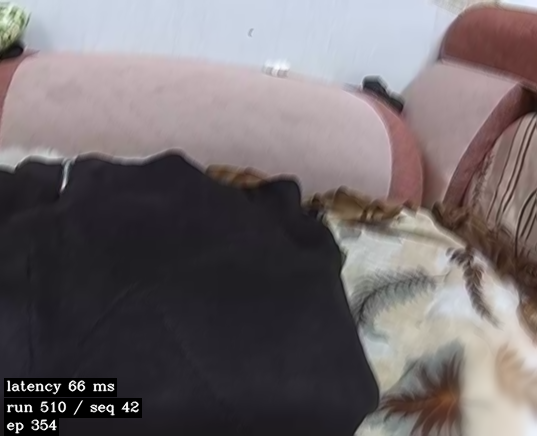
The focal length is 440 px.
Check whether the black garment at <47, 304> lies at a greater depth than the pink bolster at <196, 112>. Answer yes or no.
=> No.
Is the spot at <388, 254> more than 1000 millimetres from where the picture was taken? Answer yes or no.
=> No.
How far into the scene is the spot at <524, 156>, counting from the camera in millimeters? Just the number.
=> 702
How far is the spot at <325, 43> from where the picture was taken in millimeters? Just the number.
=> 936
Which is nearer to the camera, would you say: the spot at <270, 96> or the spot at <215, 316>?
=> spot at <215, 316>
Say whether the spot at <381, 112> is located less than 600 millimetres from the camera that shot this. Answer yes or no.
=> No.
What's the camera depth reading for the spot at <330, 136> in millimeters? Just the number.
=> 716
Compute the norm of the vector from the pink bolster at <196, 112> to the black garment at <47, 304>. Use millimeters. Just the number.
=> 496
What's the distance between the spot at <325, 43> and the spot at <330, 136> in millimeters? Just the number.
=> 345
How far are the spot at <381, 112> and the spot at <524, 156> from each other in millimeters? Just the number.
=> 281
